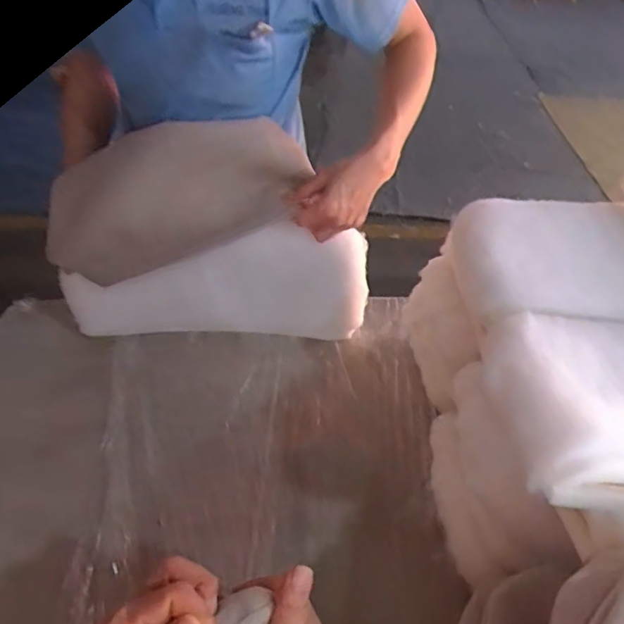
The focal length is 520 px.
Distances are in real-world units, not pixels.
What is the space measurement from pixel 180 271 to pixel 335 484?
0.369 m

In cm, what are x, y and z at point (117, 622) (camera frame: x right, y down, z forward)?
(-12.7, 20.2, 34.0)

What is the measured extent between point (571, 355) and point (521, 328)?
5.5 cm

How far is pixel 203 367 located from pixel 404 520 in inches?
14.67

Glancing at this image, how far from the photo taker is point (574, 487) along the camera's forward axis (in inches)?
15.51

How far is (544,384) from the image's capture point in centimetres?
43.5

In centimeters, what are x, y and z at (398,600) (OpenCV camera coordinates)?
(9.6, 32.0, 57.9)

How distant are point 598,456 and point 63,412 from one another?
65.9 centimetres

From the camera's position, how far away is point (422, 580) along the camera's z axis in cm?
58.5

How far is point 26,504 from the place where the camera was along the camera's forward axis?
2.166 ft

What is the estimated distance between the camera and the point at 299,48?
698mm

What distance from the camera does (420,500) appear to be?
66.7 centimetres

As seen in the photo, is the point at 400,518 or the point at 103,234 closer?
the point at 400,518

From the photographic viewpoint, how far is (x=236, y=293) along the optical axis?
79.6 centimetres

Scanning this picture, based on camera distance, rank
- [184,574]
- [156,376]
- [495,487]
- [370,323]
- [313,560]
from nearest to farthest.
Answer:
[184,574]
[495,487]
[313,560]
[156,376]
[370,323]

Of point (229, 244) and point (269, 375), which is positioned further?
point (269, 375)

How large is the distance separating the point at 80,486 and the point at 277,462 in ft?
0.848

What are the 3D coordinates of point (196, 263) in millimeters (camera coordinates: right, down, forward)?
(-165, -70, 748)

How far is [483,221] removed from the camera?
2.093 ft

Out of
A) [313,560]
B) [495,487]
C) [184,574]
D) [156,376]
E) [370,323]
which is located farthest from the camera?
[370,323]

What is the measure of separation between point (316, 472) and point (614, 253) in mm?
466

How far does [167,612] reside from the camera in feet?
1.135

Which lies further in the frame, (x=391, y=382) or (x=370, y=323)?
(x=370, y=323)
